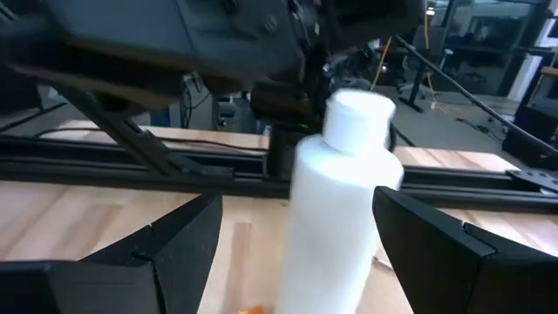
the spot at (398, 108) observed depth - 3919 mm
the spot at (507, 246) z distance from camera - 63 mm
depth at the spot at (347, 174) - 119 mm
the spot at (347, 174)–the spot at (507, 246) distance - 62 mm
